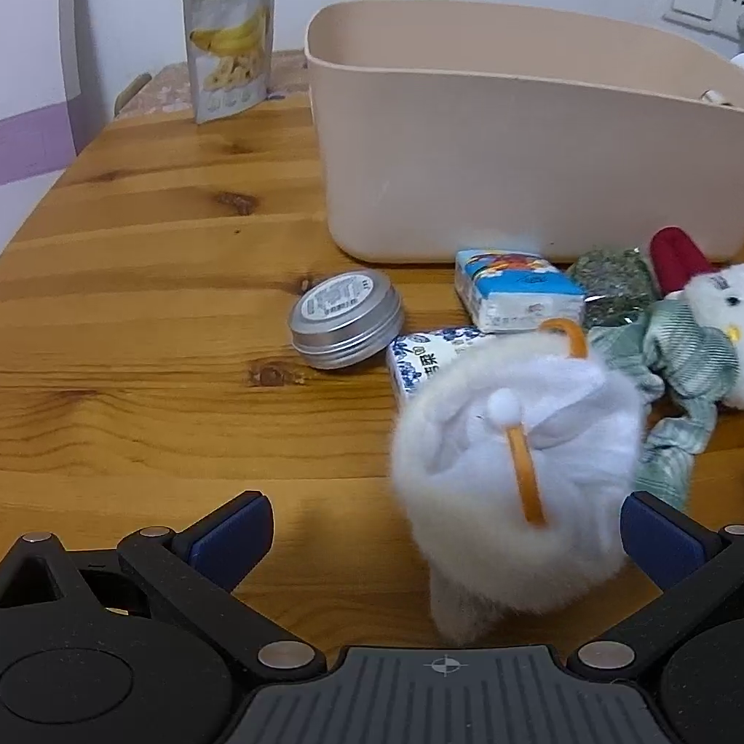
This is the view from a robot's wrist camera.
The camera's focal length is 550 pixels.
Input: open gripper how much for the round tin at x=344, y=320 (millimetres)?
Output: ~53 mm.
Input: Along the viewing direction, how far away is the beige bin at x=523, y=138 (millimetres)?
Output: ~229 mm.
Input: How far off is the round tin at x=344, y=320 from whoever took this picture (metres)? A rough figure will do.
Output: ~0.22 m.
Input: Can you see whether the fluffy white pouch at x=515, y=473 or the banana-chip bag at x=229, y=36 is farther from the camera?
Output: The banana-chip bag.
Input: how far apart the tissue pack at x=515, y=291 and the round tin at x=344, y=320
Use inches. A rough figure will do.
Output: ~3 in.
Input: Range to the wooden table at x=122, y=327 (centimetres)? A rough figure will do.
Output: ~25 cm.
